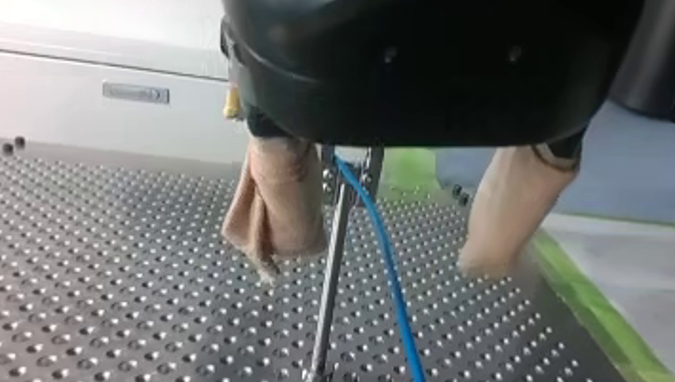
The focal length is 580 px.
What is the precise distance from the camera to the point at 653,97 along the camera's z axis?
1061 mm

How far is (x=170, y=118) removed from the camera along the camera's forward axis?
1.083m

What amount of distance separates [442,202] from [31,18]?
1032 mm

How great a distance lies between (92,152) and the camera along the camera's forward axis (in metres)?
0.659

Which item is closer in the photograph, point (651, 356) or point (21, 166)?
point (651, 356)

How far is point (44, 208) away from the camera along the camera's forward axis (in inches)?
19.46

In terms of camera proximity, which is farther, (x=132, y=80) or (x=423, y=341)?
(x=132, y=80)

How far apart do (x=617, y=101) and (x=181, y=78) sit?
2.806 feet

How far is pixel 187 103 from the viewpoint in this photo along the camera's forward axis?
107.8cm

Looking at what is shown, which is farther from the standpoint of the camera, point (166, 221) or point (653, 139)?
point (653, 139)

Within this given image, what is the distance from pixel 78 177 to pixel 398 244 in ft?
1.037

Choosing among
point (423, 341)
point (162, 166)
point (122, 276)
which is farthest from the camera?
point (162, 166)

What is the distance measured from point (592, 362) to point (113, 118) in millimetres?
935

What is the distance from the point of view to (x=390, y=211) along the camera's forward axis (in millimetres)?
613

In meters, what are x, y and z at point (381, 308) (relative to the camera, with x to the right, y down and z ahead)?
(0.031, 0.083, 0.403)

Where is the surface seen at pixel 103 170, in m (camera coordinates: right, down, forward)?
(-0.239, -0.021, 0.608)

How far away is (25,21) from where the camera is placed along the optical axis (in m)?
1.255

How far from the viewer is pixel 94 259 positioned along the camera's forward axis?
41.9 cm

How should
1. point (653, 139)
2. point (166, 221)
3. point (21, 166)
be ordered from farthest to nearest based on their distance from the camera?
point (653, 139), point (21, 166), point (166, 221)

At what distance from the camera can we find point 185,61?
1.142 meters

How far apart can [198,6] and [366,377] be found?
3.670ft

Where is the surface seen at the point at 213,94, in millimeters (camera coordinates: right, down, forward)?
(-226, -178, 1078)

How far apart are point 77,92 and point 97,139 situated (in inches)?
3.51
